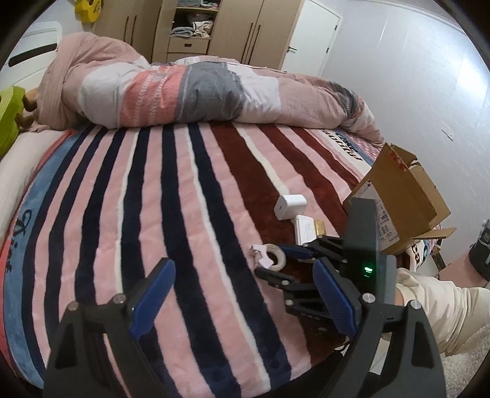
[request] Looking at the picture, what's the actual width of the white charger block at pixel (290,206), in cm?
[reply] 5.5 cm
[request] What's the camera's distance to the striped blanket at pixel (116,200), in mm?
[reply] 262 mm
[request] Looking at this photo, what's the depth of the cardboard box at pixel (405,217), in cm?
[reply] 21.8 cm
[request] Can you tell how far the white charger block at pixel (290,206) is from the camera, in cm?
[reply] 29.4 cm
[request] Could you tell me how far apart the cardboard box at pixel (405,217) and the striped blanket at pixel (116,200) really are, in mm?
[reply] 476 mm
